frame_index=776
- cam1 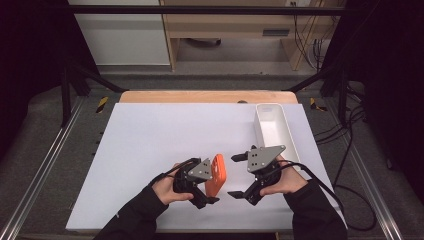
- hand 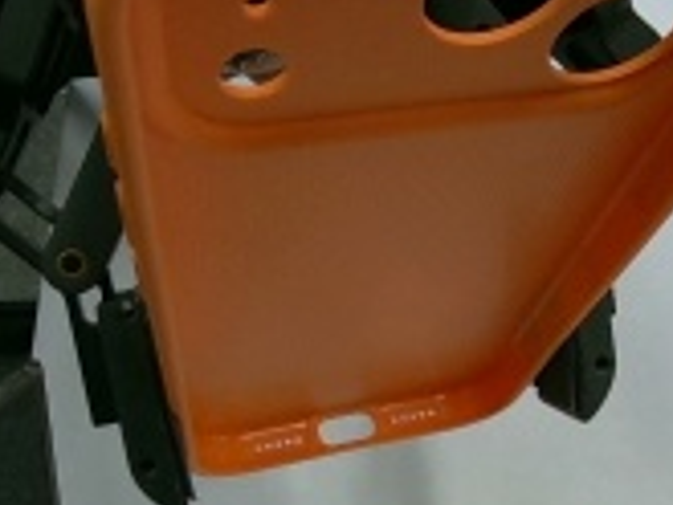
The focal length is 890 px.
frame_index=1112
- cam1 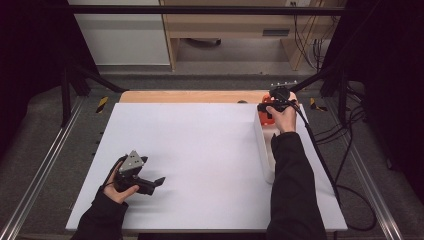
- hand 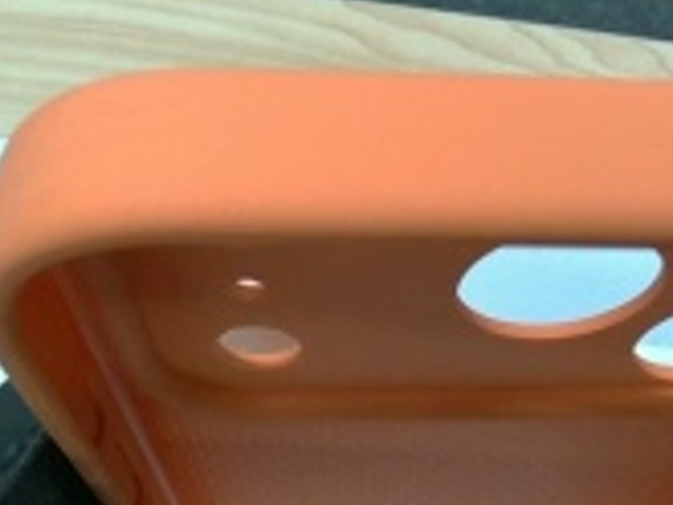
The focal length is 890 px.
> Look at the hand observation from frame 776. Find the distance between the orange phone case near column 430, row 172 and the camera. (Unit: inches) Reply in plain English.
Roughly 4.6 inches from the viewpoint.
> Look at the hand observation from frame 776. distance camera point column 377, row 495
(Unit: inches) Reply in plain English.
Estimated at 9.9 inches.
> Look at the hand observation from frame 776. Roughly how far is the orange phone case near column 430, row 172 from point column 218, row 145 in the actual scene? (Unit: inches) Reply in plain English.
Straight line: 1.2 inches.
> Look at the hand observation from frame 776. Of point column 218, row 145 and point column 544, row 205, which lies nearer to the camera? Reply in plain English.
Point column 218, row 145 is nearer the lens.
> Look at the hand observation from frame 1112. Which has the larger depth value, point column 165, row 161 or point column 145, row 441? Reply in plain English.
My answer is point column 145, row 441.
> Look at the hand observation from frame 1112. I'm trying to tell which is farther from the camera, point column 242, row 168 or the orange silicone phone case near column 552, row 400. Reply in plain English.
The orange silicone phone case near column 552, row 400 is farther.
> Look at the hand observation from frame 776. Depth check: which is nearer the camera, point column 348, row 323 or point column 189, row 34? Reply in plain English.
I'd say point column 189, row 34.
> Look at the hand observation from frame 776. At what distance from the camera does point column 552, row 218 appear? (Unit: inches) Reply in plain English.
Roughly 5.3 inches.
